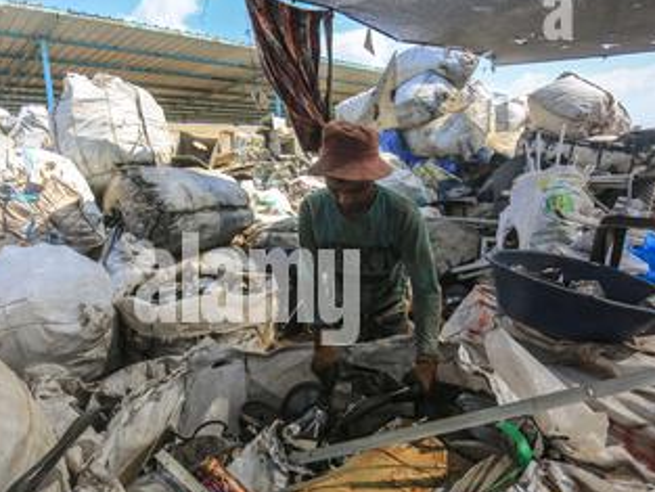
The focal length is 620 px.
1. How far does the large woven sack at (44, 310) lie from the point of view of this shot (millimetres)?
About 2664 millimetres.
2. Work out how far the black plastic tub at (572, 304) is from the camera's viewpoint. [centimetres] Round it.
Looks like 223 centimetres.
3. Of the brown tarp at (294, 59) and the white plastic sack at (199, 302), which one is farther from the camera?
It would be the brown tarp.
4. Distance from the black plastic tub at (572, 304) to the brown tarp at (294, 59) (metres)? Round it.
My estimate is 2.98 metres.
